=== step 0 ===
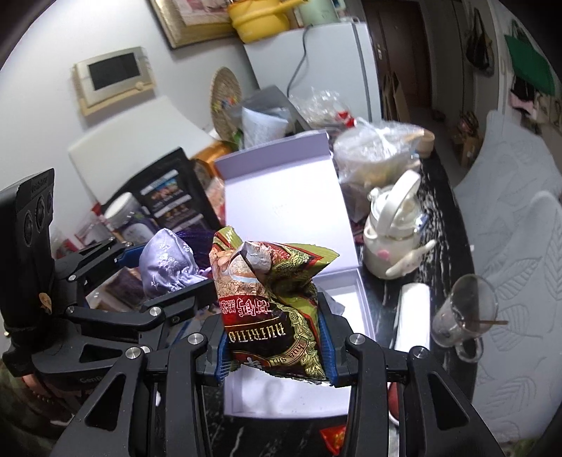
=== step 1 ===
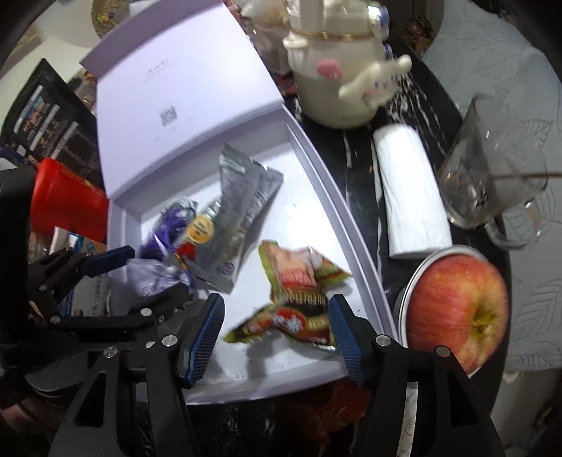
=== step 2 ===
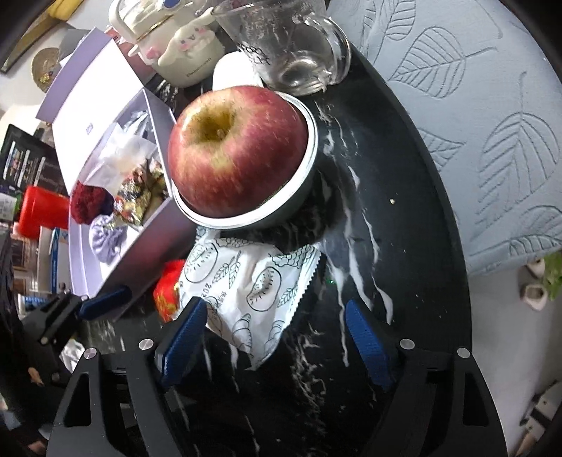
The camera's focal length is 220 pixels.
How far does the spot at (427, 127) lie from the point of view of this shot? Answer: approx. 19.6 centimeters
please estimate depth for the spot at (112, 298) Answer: approx. 14.7 centimeters
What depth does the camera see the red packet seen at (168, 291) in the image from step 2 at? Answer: approx. 13.9 centimeters
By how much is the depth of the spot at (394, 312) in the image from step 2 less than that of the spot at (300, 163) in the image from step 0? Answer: 27.8 centimeters
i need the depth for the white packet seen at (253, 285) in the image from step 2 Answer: approx. 12.0 centimeters
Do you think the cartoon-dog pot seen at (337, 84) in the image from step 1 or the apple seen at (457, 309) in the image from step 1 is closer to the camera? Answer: the apple
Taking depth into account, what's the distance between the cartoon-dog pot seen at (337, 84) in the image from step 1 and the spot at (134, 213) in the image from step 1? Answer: approx. 26.7 centimeters
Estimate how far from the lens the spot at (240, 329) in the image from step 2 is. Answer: approx. 11.2 centimeters
